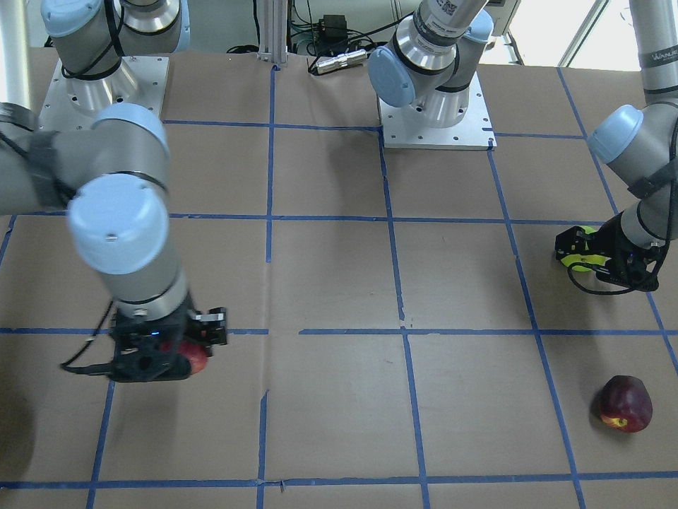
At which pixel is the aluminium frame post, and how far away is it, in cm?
(273, 14), 109.1 cm
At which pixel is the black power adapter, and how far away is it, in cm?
(332, 39), 225.6 cm
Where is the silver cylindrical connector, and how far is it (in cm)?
(353, 59), 118.6 cm
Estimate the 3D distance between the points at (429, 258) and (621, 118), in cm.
38.7
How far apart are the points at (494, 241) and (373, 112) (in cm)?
40.0
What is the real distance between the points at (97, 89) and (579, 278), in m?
1.026
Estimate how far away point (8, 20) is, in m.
0.497
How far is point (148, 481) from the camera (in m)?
0.728
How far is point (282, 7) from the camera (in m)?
1.093
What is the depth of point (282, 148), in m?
1.058
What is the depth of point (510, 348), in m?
0.859
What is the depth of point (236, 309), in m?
0.869
